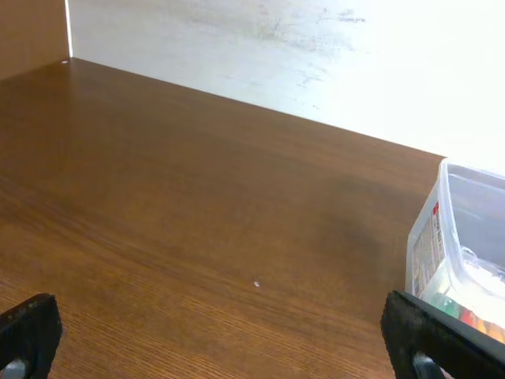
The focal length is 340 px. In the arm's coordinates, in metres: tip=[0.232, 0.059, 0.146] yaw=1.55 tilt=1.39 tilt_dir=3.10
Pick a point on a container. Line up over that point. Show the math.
Container: pixel (488, 220)
Spot straight below the gripper: below the image
Offset right in the image ≈ 0.280 m
Offset up in the image ≈ 0.197 m
Image right, in the arm's axes = (cos(yaw), sin(yaw)) = (cos(1.55), sin(1.55)) = (0.021, 1.000)
Image up, in the arm's axes = (-sin(yaw), cos(yaw)) = (-1.000, 0.021)
Move = offset right · image right + offset up · image up = 0.280 · (0.021, 1.000) + 0.197 · (-1.000, 0.021) = (-0.191, 0.284) m
Goal = tip + move = (0.232, 0.059) + (-0.191, 0.284) = (0.041, 0.343) m
Distance to move = √((-0.191)² + 0.284²) = 0.342 m
Lined up before the move (within 0.02 m)? 0.342 ≥ 0.02, so no
